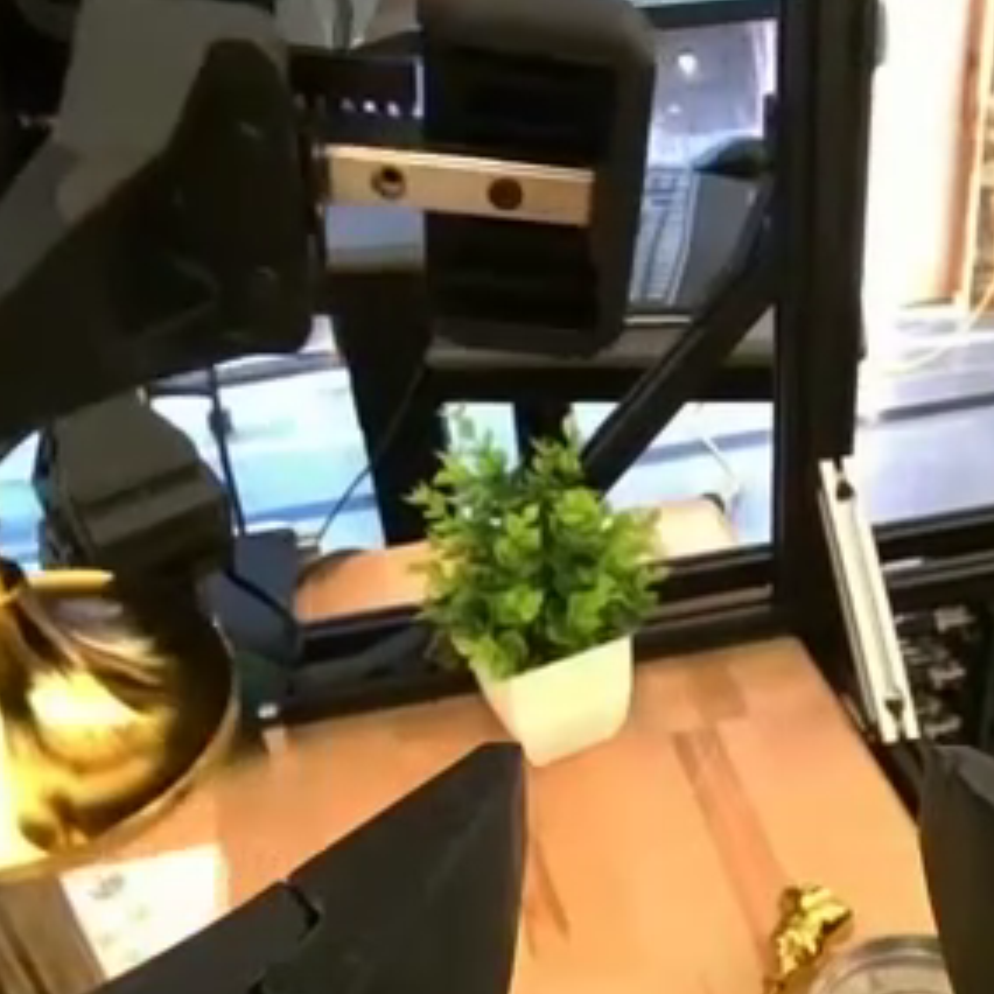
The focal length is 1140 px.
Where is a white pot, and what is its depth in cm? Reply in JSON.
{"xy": [561, 705], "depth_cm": 56.7}
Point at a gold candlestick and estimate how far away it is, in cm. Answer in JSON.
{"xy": [810, 911], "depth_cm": 46.9}
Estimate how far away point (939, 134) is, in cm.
325.5
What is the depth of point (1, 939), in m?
0.208
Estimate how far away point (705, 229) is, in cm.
107.5
